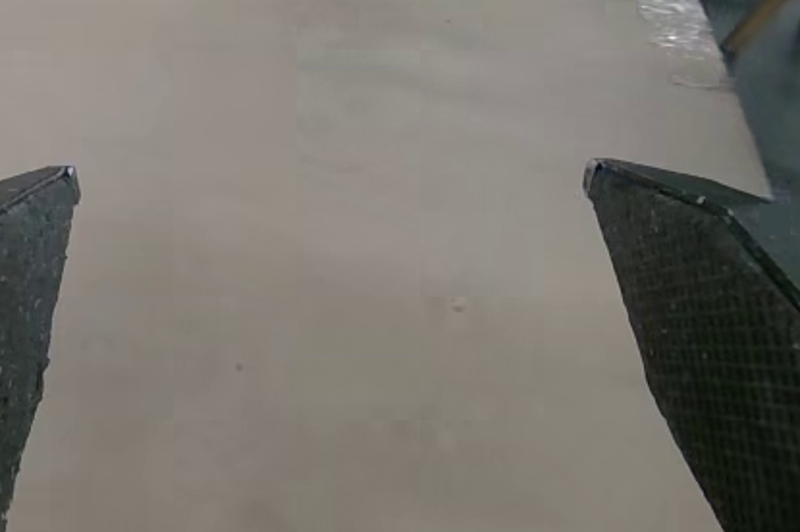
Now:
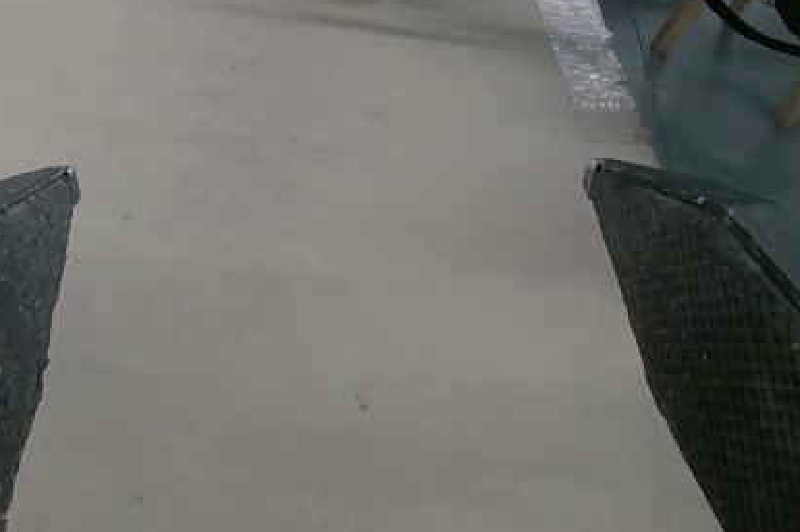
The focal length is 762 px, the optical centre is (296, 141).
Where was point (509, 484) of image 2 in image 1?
[548, 398]
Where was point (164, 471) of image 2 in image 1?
[206, 351]
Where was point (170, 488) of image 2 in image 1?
[211, 367]
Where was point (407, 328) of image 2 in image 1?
[455, 246]
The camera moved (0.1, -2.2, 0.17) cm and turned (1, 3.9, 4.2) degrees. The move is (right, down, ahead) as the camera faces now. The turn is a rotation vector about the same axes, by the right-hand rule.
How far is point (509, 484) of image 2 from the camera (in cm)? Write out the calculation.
In image 1: (548, 398)
Lens distortion: small
With the camera's turn undone = (548, 398) rotated by (-1, -3.9, -4.2) degrees = (511, 390)
Disparity in y = 390 - 484 = -94 px
Pixels from centre = 390 - 141 = 249 px
Depth = (focal length × move down - pixels from centre × move ahead) / disparity = (762 × (-2.2) - 249 × 0.17) / (-94) = (-1676.4 - 42.33) / (-94) = -1718.73 / (-94) = 18.3 cm
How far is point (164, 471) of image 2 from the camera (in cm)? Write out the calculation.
In image 1: (206, 351)
Lens distortion: small
With the camera's turn undone = (206, 351) rotated by (-1, -3.9, -4.2) degrees = (169, 376)
Disparity in y = 376 - 471 = -95 px
Pixels from centre = 376 - 141 = 235 px
Depth = (focal length × move down - pixels from centre × move ahead) / disparity = (762 × (-2.2) - 235 × 0.17) / (-95) = (-1676.4 - 39.95) / (-95) = -1716.35 / (-95) = 18.1 cm
